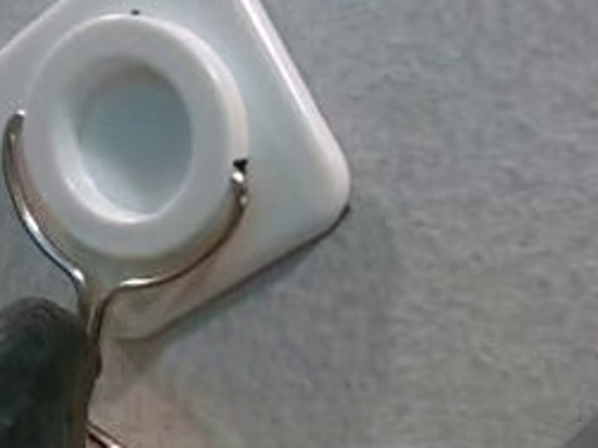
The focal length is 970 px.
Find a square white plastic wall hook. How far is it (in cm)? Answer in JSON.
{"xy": [158, 79], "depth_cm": 11.3}
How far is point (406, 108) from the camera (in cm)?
11.0
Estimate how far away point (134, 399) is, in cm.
13.2
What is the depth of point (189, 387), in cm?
12.8
